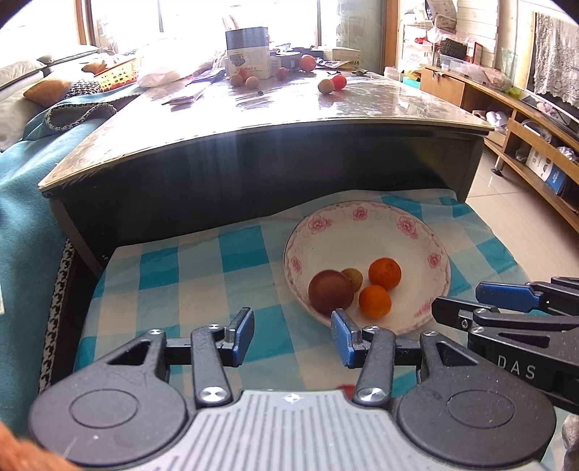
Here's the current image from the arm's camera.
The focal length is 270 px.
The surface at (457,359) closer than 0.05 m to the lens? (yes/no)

No.

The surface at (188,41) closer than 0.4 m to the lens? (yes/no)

No.

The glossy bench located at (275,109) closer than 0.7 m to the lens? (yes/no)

Yes.

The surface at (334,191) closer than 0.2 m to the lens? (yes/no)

No.

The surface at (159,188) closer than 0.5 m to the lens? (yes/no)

Yes.

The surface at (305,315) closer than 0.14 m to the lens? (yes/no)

No.

